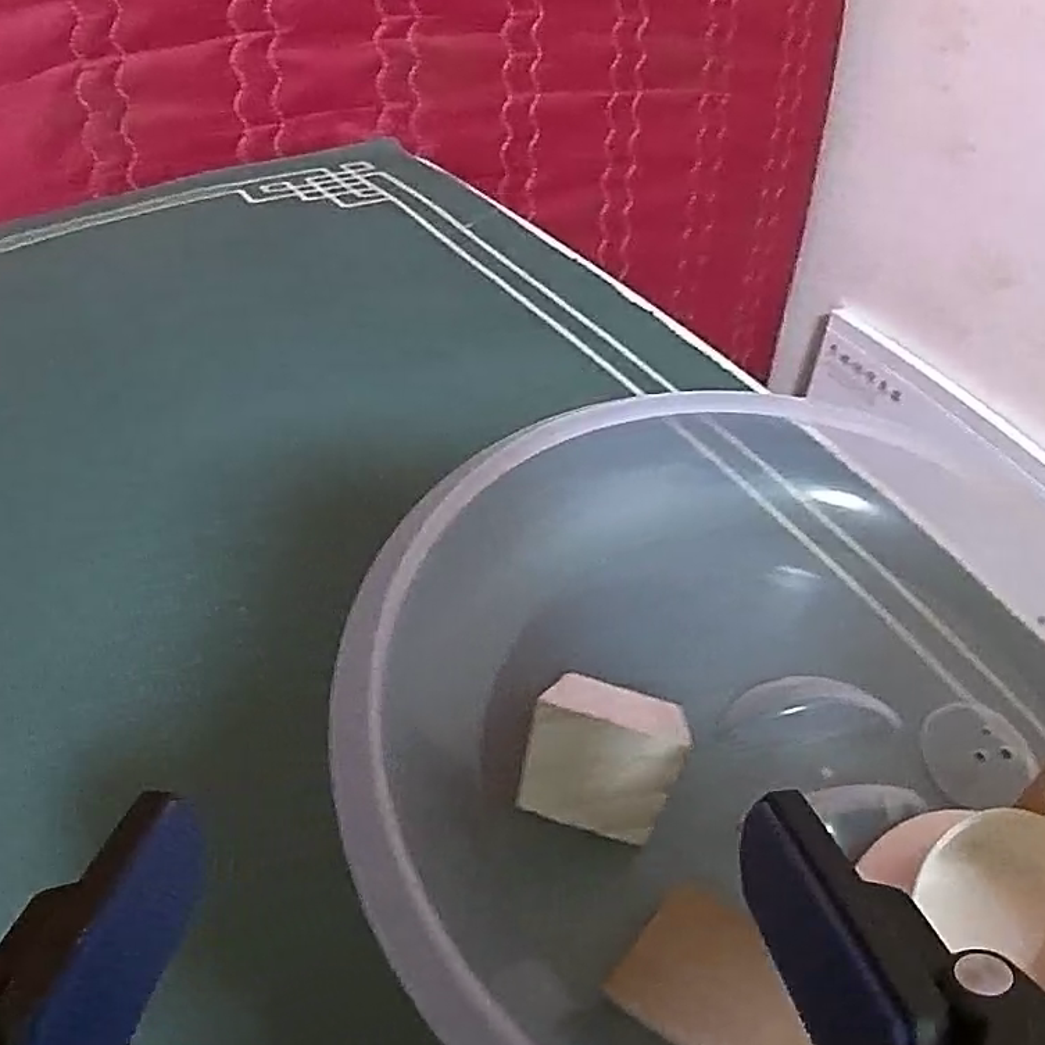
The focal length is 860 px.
Counting pixel rows from the top of the image, which of the white block near [605, 750] or the plain wooden block near [697, 976] has the lower row index?
The white block.

If the plain wooden block near [697, 976] were dragged vertically to the bottom of the photo, would the bottom-left quarter contain it?
No.

If you swept your eyes down from the top edge of the picture, which of the white block near [605, 750] or the plain wooden block near [697, 976] would you come to first?
The white block.

